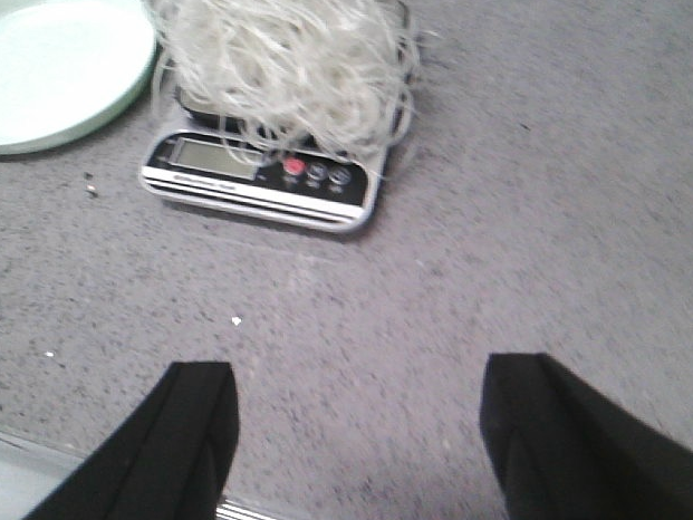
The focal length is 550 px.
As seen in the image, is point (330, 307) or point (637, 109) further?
point (637, 109)

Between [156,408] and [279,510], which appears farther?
[279,510]

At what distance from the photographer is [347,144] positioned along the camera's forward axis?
334mm

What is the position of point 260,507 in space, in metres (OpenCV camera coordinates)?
(-0.041, 0.117, 0.266)

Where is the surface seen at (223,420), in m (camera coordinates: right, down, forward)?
(-0.022, 0.028, 0.099)

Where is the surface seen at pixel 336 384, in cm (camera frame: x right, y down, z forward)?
(-0.5, 6.6, 29.4)

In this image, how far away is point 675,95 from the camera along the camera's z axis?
1.303 ft

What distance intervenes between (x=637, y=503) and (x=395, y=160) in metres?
0.316

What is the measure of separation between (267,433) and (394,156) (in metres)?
0.196

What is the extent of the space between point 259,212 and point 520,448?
0.854 feet

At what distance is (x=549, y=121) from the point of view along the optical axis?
387 mm

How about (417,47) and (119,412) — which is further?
(417,47)

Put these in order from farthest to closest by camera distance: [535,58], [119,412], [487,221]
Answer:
[535,58], [487,221], [119,412]

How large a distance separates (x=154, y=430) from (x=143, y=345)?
0.237 meters

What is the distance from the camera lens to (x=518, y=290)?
32.0 centimetres

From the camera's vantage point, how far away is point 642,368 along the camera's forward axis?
296 millimetres

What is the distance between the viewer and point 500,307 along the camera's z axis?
315 mm

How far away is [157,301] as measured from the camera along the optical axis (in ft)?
1.053

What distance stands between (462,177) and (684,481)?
1.005 ft

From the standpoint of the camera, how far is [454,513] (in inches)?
10.32

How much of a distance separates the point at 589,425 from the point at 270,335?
0.784 feet

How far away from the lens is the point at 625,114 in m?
0.389

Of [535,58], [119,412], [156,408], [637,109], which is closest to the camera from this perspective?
[156,408]
